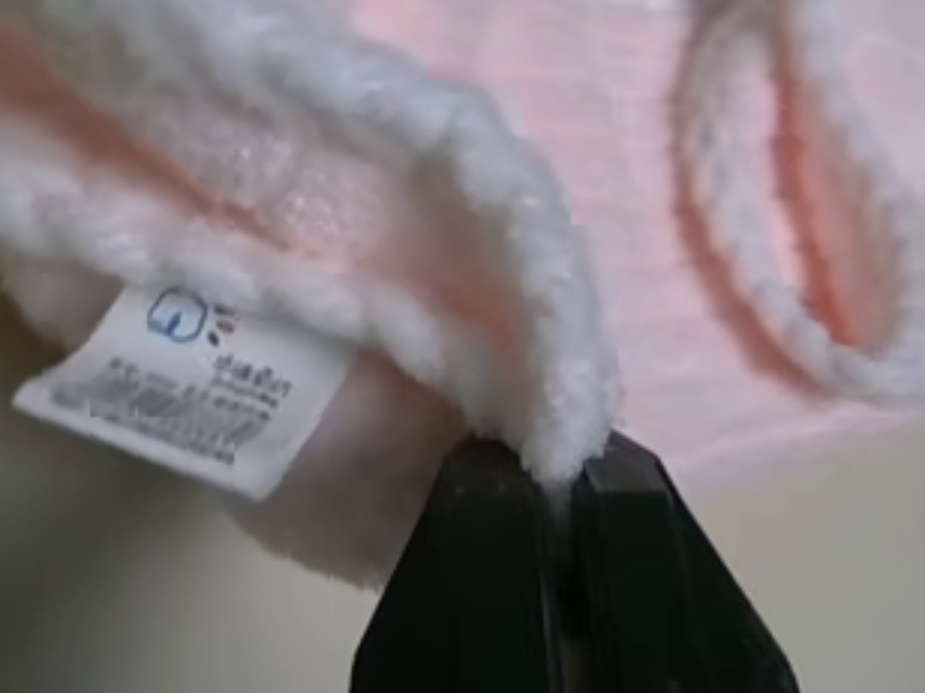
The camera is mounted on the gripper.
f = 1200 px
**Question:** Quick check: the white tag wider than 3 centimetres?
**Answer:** No.

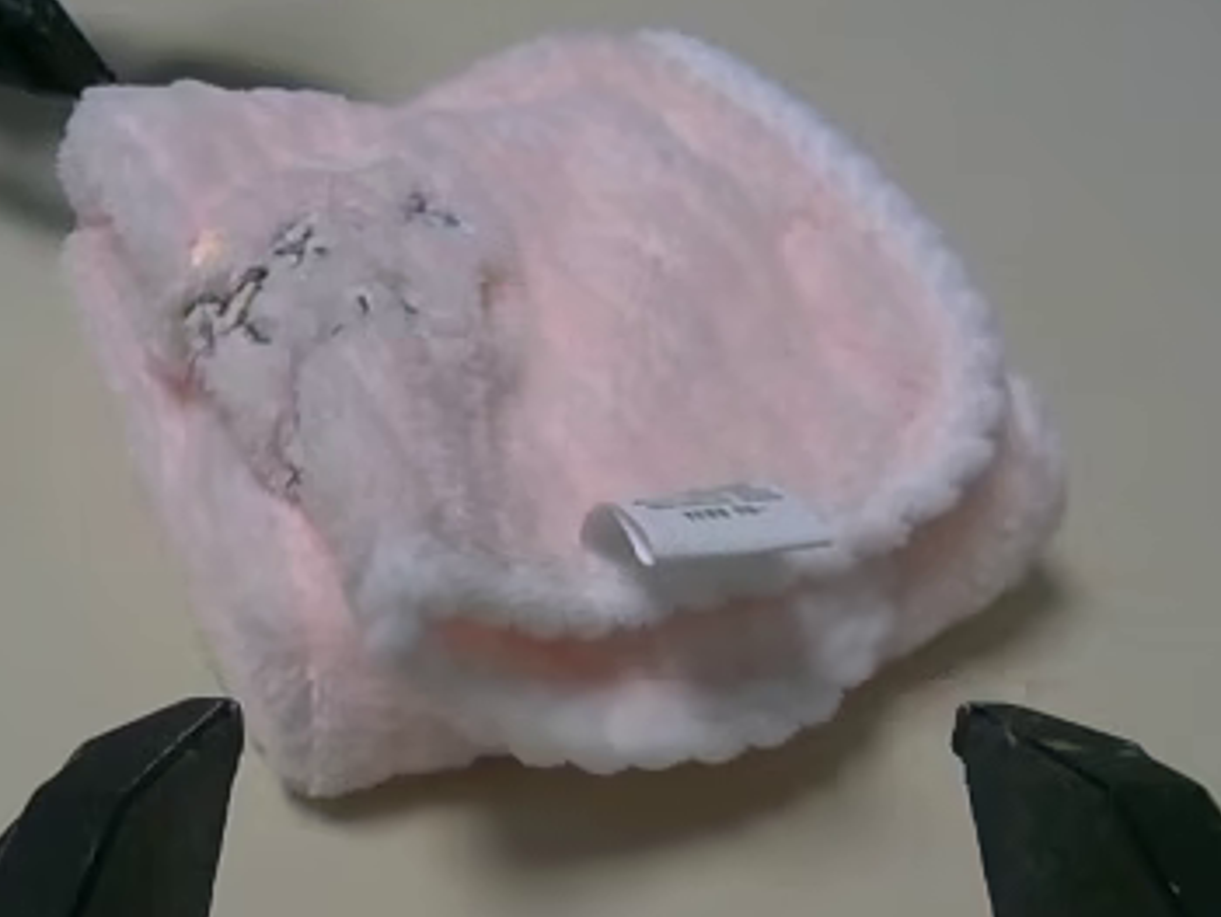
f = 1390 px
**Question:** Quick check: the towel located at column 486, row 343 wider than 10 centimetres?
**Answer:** Yes.

